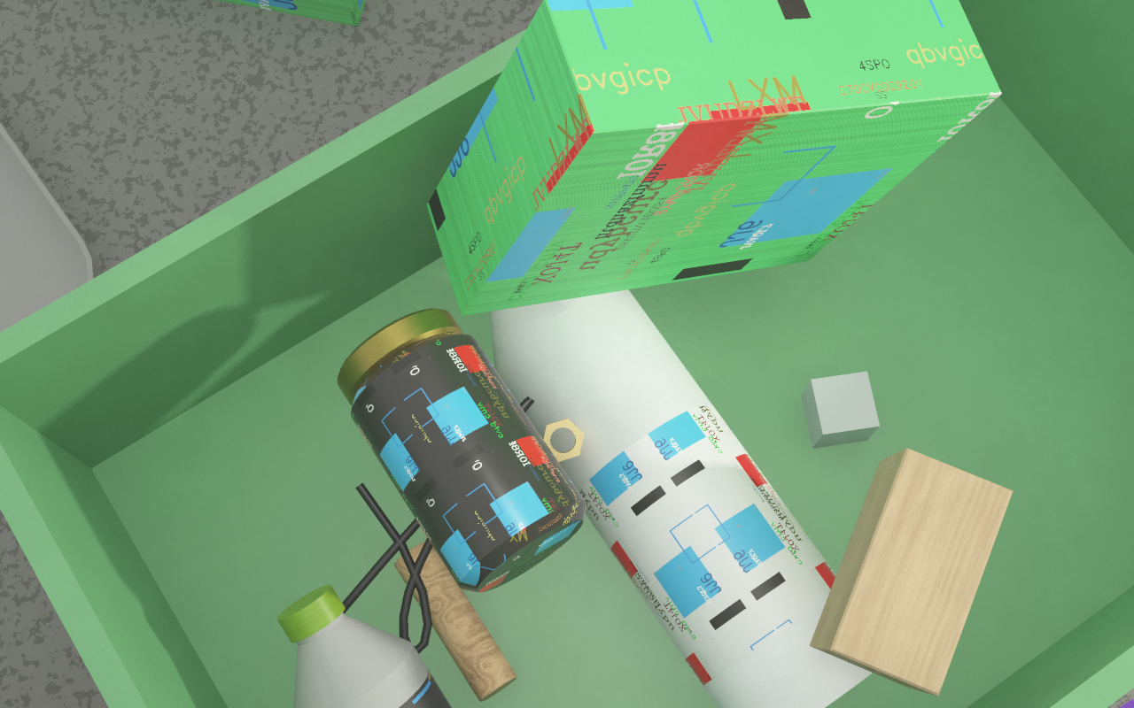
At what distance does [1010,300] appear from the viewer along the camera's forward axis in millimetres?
791

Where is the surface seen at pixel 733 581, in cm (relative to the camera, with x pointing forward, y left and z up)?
(65.2, -8.0, -11.0)

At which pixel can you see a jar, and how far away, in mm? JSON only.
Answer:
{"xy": [460, 450], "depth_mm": 618}

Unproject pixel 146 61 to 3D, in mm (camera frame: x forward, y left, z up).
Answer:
(840, 261, 182)

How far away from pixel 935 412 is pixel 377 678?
13.78 inches

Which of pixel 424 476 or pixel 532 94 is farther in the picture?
pixel 424 476

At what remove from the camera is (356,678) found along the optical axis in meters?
0.626

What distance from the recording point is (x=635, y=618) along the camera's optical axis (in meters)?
0.733

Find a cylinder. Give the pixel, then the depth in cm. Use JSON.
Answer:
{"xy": [461, 627], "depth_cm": 70.7}

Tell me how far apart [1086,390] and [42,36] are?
2.189 ft

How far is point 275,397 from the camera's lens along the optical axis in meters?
0.770

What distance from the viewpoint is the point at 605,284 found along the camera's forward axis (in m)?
0.691

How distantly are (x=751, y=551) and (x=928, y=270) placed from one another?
23.7cm

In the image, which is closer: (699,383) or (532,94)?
(532,94)

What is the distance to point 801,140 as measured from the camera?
592 millimetres

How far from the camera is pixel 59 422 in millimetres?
685

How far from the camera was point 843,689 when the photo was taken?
63.6 centimetres

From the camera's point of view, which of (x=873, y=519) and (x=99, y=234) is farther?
(x=99, y=234)

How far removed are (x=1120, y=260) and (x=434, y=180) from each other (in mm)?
409
